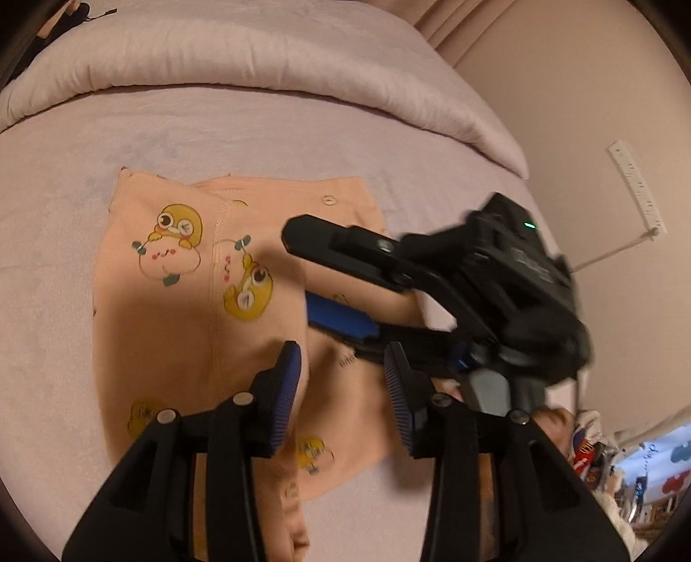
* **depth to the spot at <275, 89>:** 9 inches
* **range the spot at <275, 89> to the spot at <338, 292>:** 9 inches
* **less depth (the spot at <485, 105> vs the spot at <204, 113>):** The spot at <204, 113>
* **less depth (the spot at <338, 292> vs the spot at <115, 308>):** The spot at <115, 308>
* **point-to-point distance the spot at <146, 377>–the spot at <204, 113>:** 9 inches
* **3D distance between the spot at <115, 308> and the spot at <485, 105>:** 30 inches
